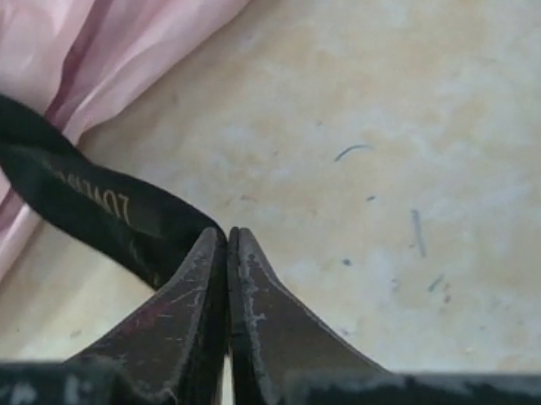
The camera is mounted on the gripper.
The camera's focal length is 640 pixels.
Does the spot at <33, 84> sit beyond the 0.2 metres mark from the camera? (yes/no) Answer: Yes.
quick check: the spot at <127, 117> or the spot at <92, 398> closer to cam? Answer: The spot at <92, 398>.
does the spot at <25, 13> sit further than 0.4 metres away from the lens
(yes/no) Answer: No.
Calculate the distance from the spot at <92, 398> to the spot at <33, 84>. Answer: Approximately 0.321 metres.
